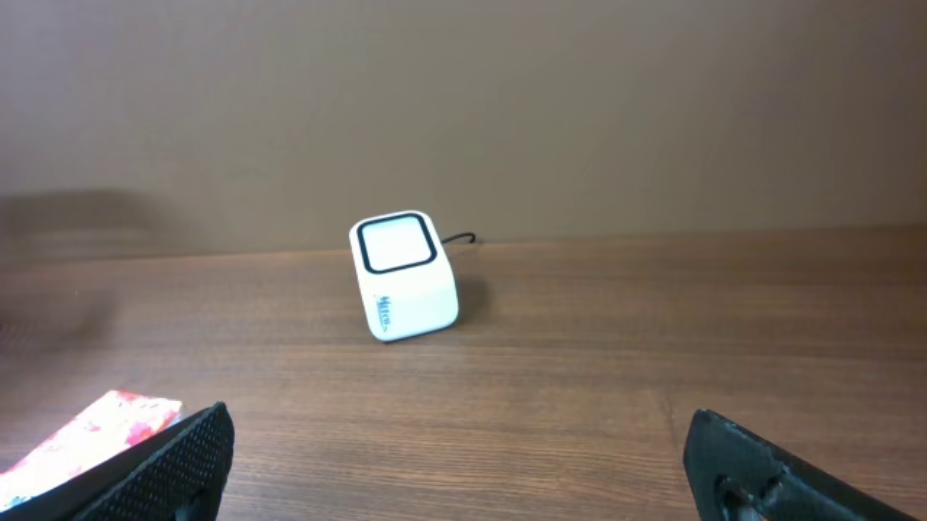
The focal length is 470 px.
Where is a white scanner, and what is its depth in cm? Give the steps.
Location: (400, 258)
Edge pixels: (360, 283), (449, 265)
Size in the image = √((449 − 360)² + (283 − 265)²) = 91 px
Real size ≈ 8.6 cm
Depth = focal length × real size / size in the image = 470 × 8.6 / 91 = 44.4 cm
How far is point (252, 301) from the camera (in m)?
0.565
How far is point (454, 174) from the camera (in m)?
0.605
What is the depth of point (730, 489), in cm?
8.0
